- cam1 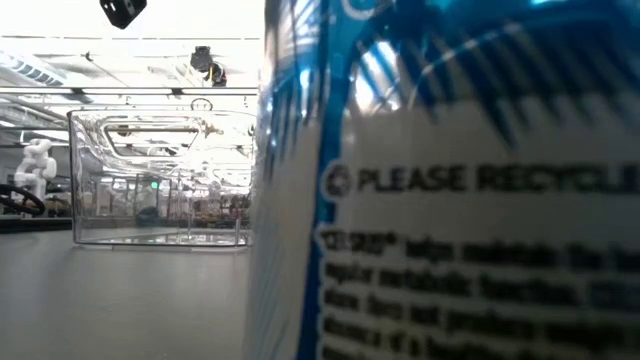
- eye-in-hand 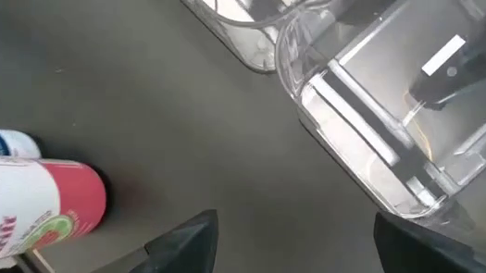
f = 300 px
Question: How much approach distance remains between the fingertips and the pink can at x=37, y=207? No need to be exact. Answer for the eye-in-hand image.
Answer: 0.07 metres.

